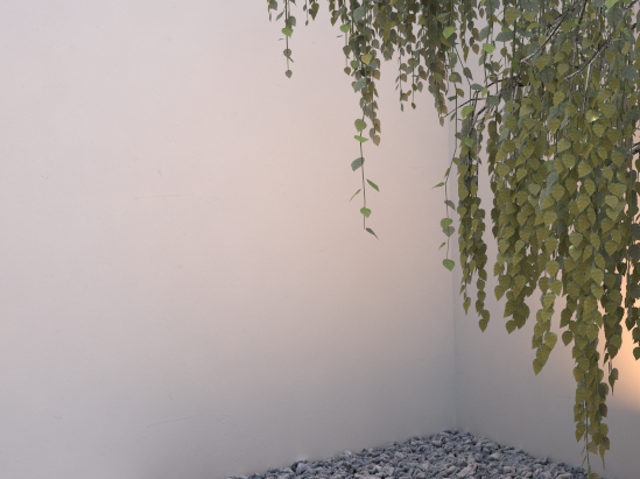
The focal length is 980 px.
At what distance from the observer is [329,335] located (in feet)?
14.0

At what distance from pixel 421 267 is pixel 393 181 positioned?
419mm

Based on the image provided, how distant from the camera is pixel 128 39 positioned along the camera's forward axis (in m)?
3.89

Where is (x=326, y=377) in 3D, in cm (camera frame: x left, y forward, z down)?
(-4, 428, 59)

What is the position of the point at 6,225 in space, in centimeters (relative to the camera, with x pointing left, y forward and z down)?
(108, 373, -5)

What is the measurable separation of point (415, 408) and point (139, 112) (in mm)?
1775

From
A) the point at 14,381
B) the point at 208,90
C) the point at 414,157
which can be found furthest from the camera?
the point at 414,157

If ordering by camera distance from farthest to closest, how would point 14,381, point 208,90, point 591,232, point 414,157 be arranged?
point 414,157 > point 208,90 > point 14,381 > point 591,232

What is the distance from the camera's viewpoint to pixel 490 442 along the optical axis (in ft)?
14.1

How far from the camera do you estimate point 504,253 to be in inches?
58.4

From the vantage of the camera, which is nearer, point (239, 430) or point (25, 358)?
point (25, 358)

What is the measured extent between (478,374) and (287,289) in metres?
0.96

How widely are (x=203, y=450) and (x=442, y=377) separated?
3.76 feet

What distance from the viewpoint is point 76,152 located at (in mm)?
3820

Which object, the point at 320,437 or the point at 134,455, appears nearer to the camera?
the point at 134,455

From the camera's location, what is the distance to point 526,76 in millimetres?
1845

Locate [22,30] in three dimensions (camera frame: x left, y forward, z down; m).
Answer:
(1.04, 3.74, -0.73)

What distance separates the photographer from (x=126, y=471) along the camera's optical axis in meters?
3.92

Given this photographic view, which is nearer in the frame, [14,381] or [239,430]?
[14,381]

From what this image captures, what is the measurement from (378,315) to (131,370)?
1075mm

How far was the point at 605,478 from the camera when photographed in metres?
3.64

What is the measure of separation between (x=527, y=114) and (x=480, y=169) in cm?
282

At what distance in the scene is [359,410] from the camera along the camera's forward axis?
4353mm
